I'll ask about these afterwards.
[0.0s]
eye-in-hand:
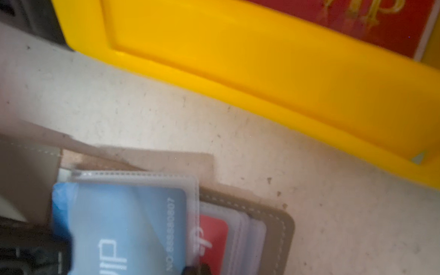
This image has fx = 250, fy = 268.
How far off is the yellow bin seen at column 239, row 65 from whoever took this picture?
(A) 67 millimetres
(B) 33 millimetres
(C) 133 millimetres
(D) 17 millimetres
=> (A)
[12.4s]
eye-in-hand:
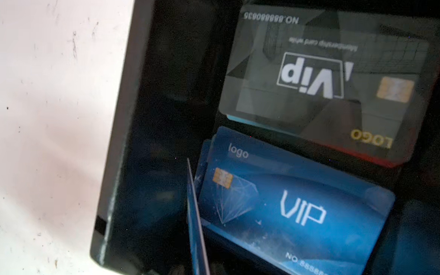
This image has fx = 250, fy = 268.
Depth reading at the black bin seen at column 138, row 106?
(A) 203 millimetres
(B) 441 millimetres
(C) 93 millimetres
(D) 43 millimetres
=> (C)
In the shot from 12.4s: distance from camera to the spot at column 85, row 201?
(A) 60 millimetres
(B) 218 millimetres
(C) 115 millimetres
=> (B)
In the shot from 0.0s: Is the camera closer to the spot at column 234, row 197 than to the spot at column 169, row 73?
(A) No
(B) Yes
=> (A)
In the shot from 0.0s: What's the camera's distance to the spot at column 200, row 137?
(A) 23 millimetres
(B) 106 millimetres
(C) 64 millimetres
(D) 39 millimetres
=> (B)
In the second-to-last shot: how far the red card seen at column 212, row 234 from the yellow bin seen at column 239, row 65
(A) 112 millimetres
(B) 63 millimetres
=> (B)
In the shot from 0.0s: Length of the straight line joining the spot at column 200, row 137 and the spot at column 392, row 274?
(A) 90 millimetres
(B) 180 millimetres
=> (A)
